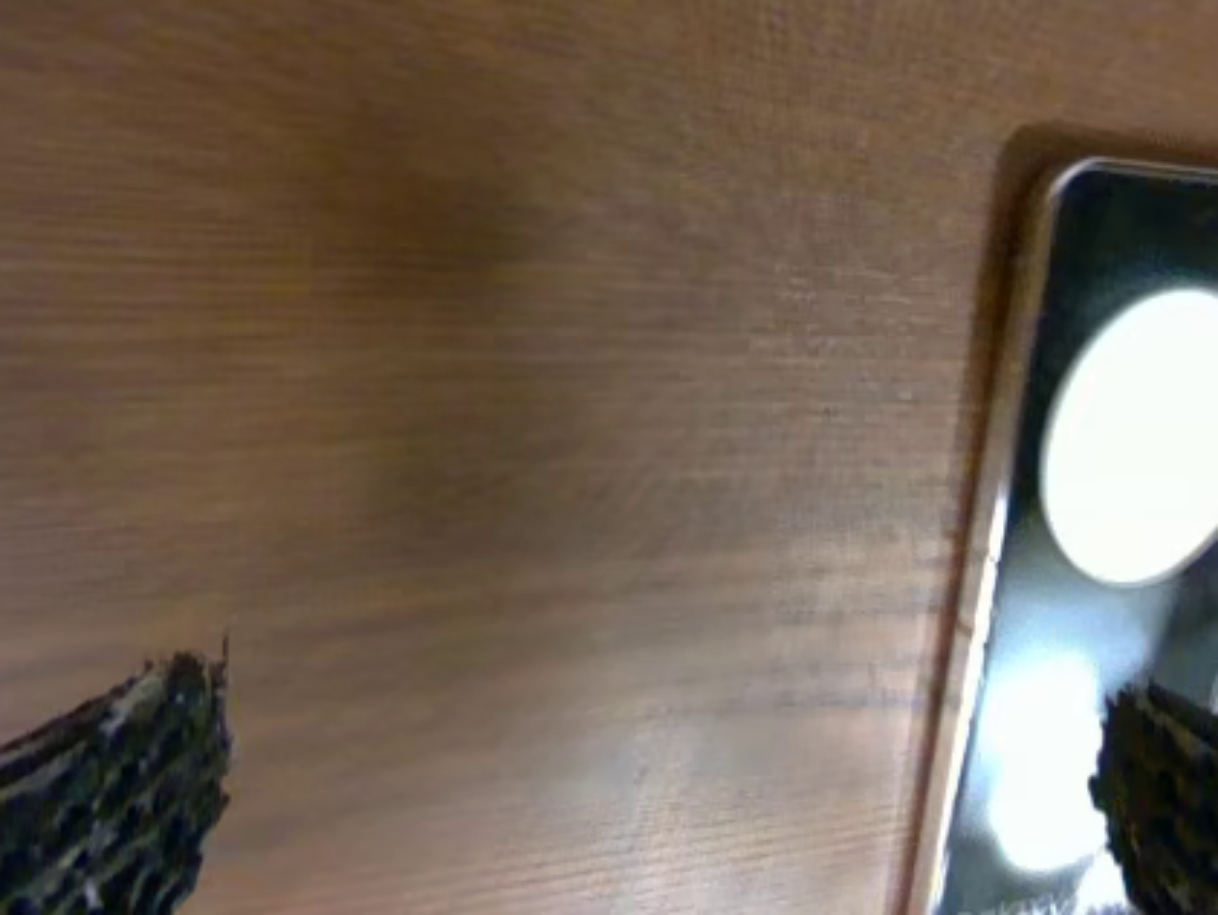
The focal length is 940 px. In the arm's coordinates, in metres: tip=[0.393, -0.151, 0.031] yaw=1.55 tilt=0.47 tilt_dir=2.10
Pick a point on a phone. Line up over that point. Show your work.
Phone: at (1164, 276)
Spot straight below the gripper: (546, 558)
Offset right in the image ≈ 0.110 m
Offset up in the image ≈ 0.038 m
Image right, in the arm's axes = (cos(yaw), sin(yaw)) = (cos(1.55), sin(1.55)) = (0.021, 1.000)
Image up, in the arm's axes = (-sin(yaw), cos(yaw)) = (-1.000, 0.021)
Move = offset right × image right + offset up × image up = 0.110 × (0.021, 1.000) + 0.038 × (-1.000, 0.021) = (-0.036, 0.111) m
New position = tip + move = (0.393, -0.151) + (-0.036, 0.111) = (0.357, -0.040) m
Distance to move = √((-0.036)² + 0.111²) = 0.117 m
Lined up to begin with (within 0.02 m)? 0.117 ≥ 0.02, so no
